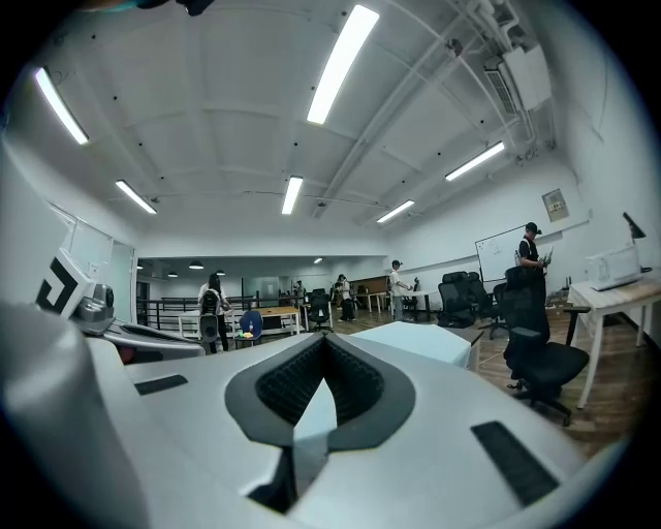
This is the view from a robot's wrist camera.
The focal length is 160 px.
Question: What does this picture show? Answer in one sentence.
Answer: It shows a bright, white-walled workspace with people, desks and office chairs, seen through a fisheye lens from behind a gripper.

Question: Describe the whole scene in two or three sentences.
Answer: A wide fisheye view shows a large white room with a wooden floor, long ceiling lights, desks and black office chairs. Several people are standing around the room, and a whiteboard is against the wall on the right. Pale gripper parts with dark pads fill the foreground.

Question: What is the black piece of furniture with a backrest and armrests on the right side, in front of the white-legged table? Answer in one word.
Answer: Chair

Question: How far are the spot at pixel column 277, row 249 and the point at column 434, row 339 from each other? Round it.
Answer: 13 feet

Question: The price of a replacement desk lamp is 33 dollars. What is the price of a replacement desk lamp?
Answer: A replacement desk lamp costs 33 dollars.

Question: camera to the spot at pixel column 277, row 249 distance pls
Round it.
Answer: 14 feet

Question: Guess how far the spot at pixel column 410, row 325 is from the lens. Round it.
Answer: 4 feet

